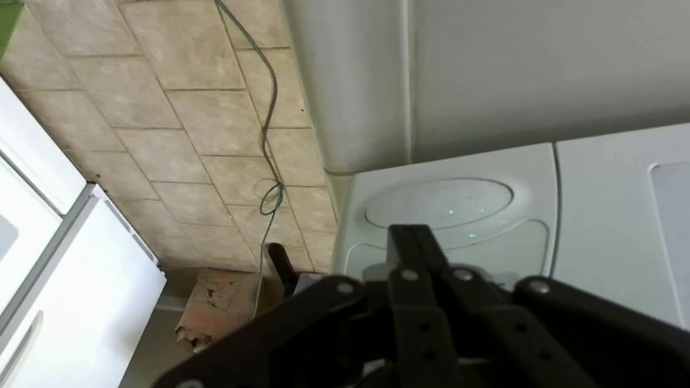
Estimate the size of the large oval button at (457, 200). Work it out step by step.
Physical span ≈ 6.3 cm
Edge pixels: (366, 214), (512, 193)
Span in pixels = sqrt((512 - 366)^2 + (214 - 193)^2) = 148 px
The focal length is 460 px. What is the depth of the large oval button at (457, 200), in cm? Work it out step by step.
Depth = focal length * physical span / span in pixels = 460 * 6.3 / 148 = 19.6 cm
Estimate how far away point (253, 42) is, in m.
1.353
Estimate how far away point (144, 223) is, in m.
2.386
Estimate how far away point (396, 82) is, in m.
0.209
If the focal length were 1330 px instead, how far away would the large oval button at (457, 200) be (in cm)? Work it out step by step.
Depth = focal length * physical span / span in pixels = 1330 * 6.3 / 148 = 56.6 cm
